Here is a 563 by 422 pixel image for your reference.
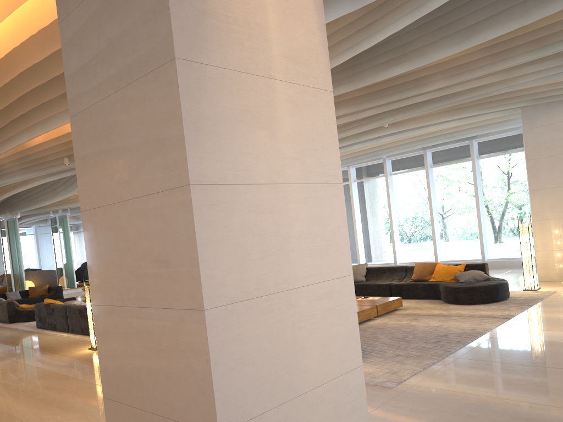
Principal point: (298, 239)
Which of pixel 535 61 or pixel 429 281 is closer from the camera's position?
pixel 535 61

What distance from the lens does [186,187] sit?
2.42m

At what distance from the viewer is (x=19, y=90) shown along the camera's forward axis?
21.0 ft

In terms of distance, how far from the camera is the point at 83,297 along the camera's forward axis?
1556 centimetres

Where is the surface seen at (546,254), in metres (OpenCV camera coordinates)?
(5.04, 0.32, 9.89)

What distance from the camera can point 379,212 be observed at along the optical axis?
15.6m

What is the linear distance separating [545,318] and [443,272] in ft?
8.93

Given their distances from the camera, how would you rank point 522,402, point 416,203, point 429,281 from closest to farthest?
1. point 522,402
2. point 429,281
3. point 416,203

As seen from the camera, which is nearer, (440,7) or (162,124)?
(162,124)

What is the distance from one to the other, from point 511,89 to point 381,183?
750 centimetres

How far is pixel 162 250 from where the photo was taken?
2.62 metres

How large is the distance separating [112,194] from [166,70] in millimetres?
876

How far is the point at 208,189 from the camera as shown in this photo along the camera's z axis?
8.13ft

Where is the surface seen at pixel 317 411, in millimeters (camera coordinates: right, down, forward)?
(116, 1052, 2967)

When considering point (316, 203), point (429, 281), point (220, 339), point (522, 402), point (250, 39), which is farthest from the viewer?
point (429, 281)

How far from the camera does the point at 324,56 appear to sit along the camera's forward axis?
3.26 m

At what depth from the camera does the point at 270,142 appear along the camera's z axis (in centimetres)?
283

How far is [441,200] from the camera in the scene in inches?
557

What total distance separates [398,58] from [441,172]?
8.27 m

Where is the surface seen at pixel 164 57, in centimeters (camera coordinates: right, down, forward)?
(-67, -91, 245)

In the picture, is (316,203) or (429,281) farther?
(429,281)

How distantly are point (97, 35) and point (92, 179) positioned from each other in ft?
2.84

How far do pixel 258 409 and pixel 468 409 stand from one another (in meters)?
2.13
